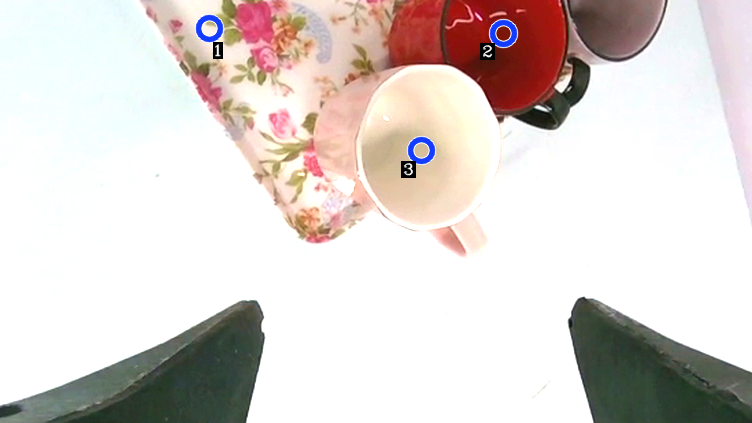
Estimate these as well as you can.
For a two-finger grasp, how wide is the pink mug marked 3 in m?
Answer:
0.11 m
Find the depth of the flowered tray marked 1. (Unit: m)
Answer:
0.31 m
